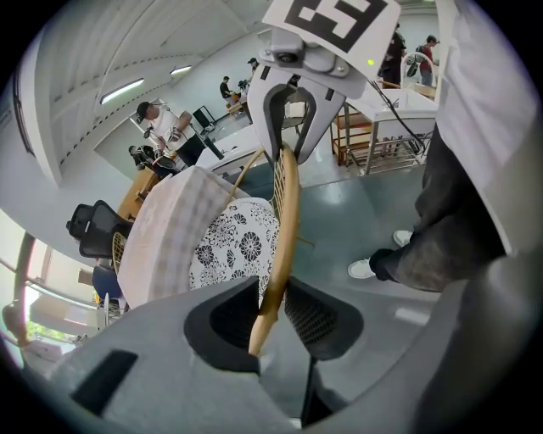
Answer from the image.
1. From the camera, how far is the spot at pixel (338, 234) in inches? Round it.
30 inches.
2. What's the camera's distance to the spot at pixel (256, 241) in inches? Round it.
15 inches.
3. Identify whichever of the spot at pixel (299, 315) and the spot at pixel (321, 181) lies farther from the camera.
The spot at pixel (321, 181).
